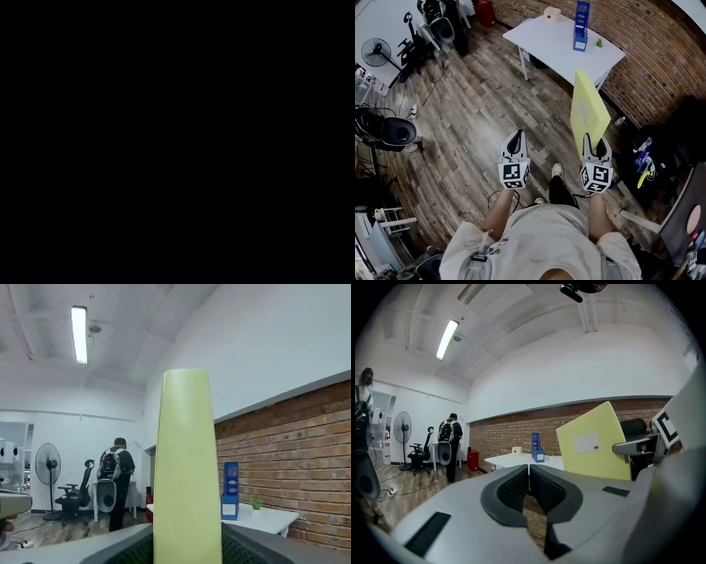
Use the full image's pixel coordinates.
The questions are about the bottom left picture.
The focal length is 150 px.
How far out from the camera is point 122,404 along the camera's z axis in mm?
3549

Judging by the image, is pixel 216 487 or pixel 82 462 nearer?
pixel 216 487

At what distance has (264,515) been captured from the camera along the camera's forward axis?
612 mm

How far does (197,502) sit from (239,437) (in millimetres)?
1161

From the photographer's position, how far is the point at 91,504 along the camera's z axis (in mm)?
2483

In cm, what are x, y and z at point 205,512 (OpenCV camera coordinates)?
(1.7, 5.2, 7.6)

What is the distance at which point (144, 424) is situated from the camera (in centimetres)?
347.9

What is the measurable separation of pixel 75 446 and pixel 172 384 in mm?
3468

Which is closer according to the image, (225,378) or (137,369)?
(225,378)

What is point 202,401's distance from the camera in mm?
114

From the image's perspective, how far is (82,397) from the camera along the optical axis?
316.1 centimetres

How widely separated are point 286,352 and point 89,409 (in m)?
3.528

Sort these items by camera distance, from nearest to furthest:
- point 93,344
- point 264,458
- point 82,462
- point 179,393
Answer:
point 179,393 → point 264,458 → point 93,344 → point 82,462

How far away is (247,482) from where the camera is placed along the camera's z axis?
0.967 meters

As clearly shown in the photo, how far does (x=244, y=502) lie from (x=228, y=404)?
78.2cm

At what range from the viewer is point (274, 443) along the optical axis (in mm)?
842

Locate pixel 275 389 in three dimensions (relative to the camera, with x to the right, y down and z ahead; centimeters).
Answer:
(58.1, -22.1, 77.0)

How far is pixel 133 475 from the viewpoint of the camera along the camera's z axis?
315.2cm

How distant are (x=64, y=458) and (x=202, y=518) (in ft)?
11.561

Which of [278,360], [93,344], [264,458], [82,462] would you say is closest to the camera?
[278,360]

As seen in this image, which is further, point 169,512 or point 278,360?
point 278,360

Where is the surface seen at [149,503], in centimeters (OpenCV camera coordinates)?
(-50.0, 142.9, 242.5)

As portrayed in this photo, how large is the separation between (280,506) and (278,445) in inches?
15.74
